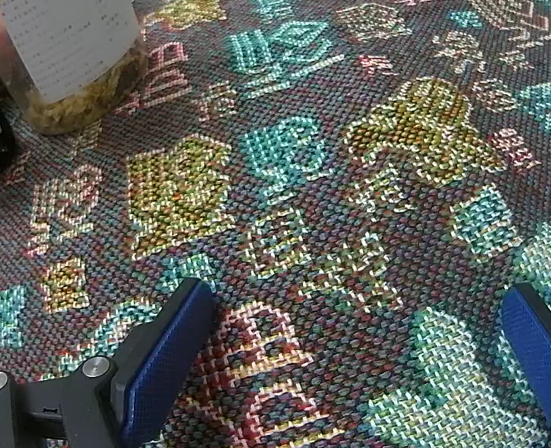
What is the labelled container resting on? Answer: The patterned woven fabric
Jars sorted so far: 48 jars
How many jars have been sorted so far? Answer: So far, 48 jars have been sorted.
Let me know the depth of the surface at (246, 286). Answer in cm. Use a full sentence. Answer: By my estimate, the surface at (246, 286) is 12.5 cm from the camera.
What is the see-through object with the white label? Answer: It is a jar with something yellowish-brown inside.
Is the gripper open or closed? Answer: The gripper is open.
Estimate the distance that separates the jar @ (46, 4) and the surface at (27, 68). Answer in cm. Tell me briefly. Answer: Straight-line distance, the jar @ (46, 4) to the surface at (27, 68): 3.2 cm.
